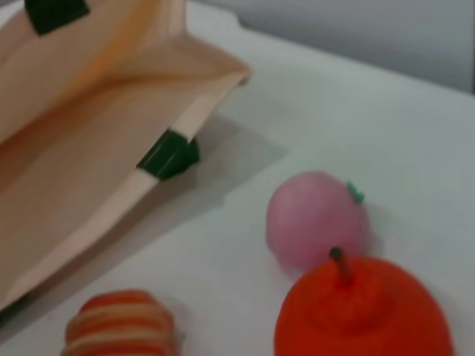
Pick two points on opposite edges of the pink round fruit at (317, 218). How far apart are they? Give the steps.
True size ≈ 6.1 cm
Opposite edges: (266, 234), (362, 204)
Apparent size = √((362 - 266)² + (234 - 204)²) = 101 px
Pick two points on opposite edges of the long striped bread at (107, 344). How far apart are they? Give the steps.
True size ≈ 5.9 cm
Opposite edges: (65, 344), (176, 344)
Apparent size = 176 - 65 = 111 px
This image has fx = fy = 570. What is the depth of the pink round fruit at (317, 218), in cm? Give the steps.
Distance = focal length · true size / apparent size = 570 · 6.1 / 101 = 34.4 cm
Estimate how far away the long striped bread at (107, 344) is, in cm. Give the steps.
Distance = focal length · true size / apparent size = 570 · 5.9 / 111 = 30.3 cm
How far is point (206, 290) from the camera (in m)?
0.367
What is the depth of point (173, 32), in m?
0.464
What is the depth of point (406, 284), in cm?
27.4
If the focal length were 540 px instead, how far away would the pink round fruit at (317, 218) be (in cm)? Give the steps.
Distance = focal length · true size / apparent size = 540 · 6.1 / 101 = 32.6 cm
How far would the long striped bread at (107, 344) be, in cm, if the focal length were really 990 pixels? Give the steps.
Distance = focal length · true size / apparent size = 990 · 5.9 / 111 = 52.6 cm
